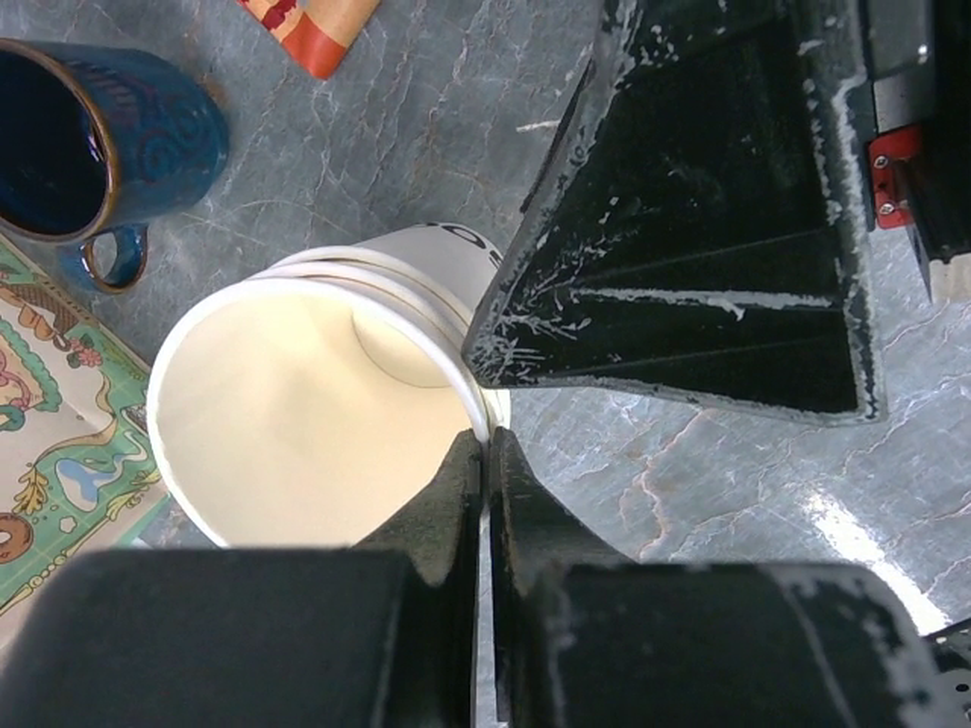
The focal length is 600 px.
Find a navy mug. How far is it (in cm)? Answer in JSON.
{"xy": [113, 140], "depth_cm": 18.9}
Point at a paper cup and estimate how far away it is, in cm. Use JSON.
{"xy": [314, 393], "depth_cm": 19.4}
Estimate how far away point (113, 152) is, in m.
0.19
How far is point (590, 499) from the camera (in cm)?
31.2
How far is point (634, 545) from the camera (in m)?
0.32
